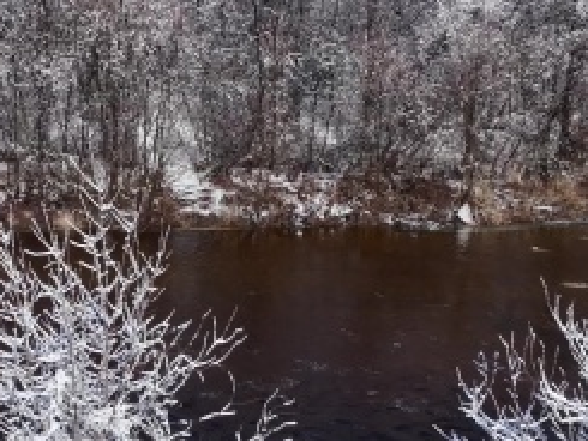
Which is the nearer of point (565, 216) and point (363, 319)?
point (363, 319)

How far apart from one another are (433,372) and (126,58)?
1611 cm

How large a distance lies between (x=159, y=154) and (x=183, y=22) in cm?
400

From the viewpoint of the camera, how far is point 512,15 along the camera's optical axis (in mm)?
30297

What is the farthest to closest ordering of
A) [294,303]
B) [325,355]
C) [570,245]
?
1. [570,245]
2. [294,303]
3. [325,355]

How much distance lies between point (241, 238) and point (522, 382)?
11777 mm

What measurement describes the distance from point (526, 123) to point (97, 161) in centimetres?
1312

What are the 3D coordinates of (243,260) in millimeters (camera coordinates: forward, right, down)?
(23017, -1241, 939)

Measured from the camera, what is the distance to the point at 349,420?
12.9 meters

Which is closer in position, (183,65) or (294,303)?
(294,303)

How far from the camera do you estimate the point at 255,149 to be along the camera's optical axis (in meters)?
29.9

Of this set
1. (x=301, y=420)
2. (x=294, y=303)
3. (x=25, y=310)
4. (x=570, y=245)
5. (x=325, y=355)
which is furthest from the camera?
(x=570, y=245)

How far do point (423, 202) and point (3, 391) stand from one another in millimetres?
22577

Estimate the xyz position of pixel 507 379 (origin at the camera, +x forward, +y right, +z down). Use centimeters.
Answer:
(1506, 309, 236)

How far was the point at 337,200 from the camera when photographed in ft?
94.8

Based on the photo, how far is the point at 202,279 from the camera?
20.7 m

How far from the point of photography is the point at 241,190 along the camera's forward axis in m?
28.7

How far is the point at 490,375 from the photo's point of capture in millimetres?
15080

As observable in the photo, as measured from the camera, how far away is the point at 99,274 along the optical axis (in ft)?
25.6

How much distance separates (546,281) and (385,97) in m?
9.74

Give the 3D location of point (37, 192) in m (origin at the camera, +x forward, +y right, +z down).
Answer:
(27.41, -7.53, -0.81)

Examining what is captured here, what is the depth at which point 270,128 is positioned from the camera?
29555mm
